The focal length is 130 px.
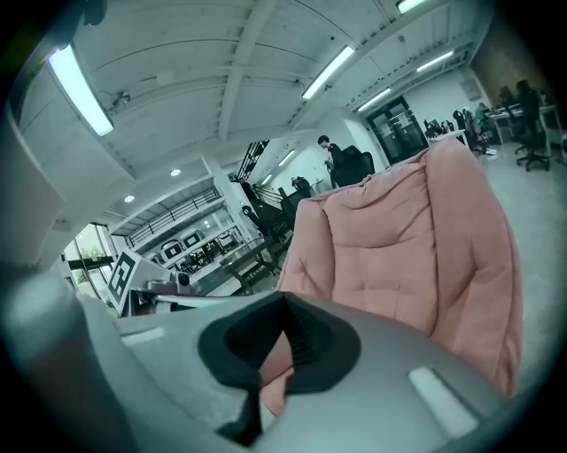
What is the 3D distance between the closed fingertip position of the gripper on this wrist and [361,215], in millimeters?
415

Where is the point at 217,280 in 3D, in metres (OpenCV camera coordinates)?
(-1.321, 1.066, 2.377)

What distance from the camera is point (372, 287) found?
0.380 metres

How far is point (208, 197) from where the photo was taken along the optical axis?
7.704 feet

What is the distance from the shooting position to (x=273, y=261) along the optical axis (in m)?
1.856

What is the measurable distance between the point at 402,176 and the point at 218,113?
2.876 meters

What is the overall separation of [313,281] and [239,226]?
1890 millimetres

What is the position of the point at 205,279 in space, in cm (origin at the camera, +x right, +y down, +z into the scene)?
(-156.4, 104.1, 234.8)

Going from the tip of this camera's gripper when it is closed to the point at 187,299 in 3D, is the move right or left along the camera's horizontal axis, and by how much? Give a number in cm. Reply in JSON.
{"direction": "left", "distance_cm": 8.6}

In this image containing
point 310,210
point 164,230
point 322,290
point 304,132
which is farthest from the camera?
point 304,132

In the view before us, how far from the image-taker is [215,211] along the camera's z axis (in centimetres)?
238.6

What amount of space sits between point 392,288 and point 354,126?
494.8 centimetres

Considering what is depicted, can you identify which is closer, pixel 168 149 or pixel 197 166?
pixel 168 149

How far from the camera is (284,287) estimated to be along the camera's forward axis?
1.561ft

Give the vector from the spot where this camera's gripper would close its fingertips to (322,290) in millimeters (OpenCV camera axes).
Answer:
(152, 188, 362)

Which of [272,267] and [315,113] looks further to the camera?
[315,113]

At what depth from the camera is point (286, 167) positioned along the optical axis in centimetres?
504.9

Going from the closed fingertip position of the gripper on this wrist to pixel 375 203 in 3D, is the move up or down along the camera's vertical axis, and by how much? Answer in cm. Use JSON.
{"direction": "up", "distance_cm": 12.8}

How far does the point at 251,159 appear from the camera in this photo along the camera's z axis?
503.1 centimetres

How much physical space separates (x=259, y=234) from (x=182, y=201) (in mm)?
1540

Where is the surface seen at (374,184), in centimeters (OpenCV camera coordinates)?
(28.8, -13.7, 37.4)

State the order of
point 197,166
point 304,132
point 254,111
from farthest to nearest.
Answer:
point 304,132, point 197,166, point 254,111

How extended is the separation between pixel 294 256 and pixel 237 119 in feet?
10.260

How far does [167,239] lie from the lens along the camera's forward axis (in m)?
1.862

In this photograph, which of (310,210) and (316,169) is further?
(316,169)

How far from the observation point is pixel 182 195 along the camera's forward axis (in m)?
1.835

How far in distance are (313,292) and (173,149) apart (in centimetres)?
324.2
